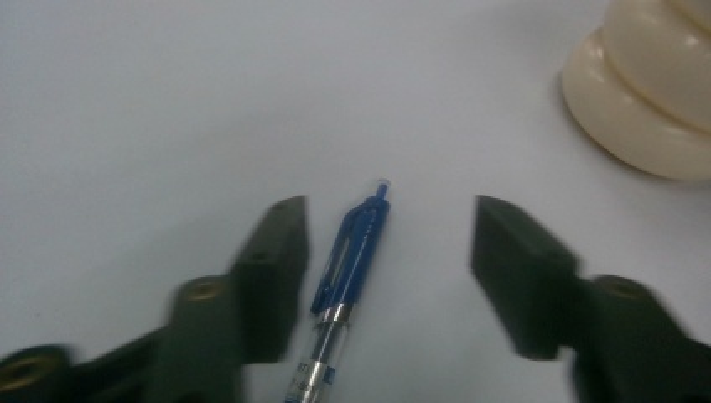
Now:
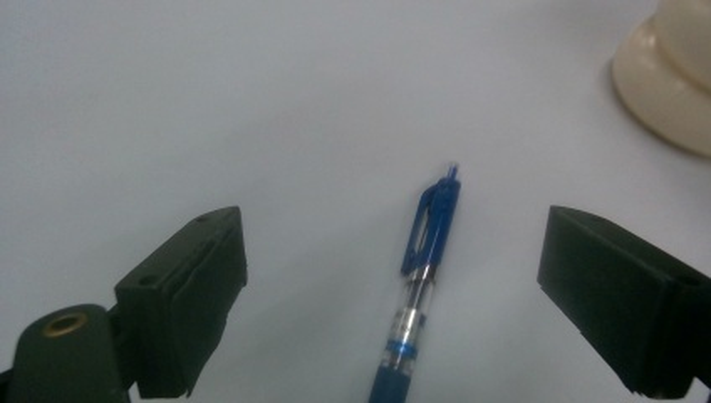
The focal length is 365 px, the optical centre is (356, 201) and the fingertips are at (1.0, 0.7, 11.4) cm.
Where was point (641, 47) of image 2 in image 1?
[589, 60]
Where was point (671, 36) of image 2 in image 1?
[618, 49]
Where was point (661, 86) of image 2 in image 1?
[610, 101]
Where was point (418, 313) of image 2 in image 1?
[324, 366]
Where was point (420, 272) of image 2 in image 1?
[331, 313]
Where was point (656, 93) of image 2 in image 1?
[605, 108]
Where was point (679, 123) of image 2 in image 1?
[628, 141]
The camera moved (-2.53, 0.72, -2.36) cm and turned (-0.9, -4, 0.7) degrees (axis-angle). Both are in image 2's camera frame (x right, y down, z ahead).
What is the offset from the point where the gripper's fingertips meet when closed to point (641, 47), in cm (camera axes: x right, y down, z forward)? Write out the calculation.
Match in image 1: (589, 60)
Lens distortion: small
Corrected for the turn = (589, 60) rotated by (0.9, 4, -0.7) degrees = (626, 43)
Shift in x = 626 - 641 = -15 px
Pixels from centre = 626 - 356 = 270 px
Depth = (focal length × move right - pixels from centre × move ahead) / shift = (365 × (-2.53) - 270 × (-2.36)) / (-15) = (-923.45 - (-637.2)) / (-15) = -286.25 / (-15) = 19.1 cm
Right of the camera ≈ 15.1 cm
Down from the camera ≈ -8.1 cm
From the fingertips = (right, down, depth) - fingertips = (15.1, -8.1, 19.1) - (1.0, 0.7, 11.4) = (14.1, -8.8, 7.7) cm
Between the fingers? no
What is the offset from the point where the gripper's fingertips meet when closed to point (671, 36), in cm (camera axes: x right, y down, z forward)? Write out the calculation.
Match in image 1: (618, 49)
Lens distortion: small
Corrected for the turn = (618, 49) rotated by (0.9, 4, -0.7) degrees = (659, 30)
Shift in x = 659 - 671 = -12 px
Pixels from centre = 659 - 356 = 303 px
Depth = (focal length × move right - pixels from centre × move ahead) / shift = (365 × (-2.53) - 303 × (-2.36)) / (-12) = (-923.45 - (-715.08)) / (-12) = -208.37 / (-12) = 17.4 cm
Right of the camera ≈ 15.2 cm
Down from the camera ≈ -7.9 cm
From the fingertips = (right, down, depth) - fingertips = (15.2, -7.9, 17.4) - (1.0, 0.7, 11.4) = (14.2, -8.6, 6.0) cm
Between the fingers? no
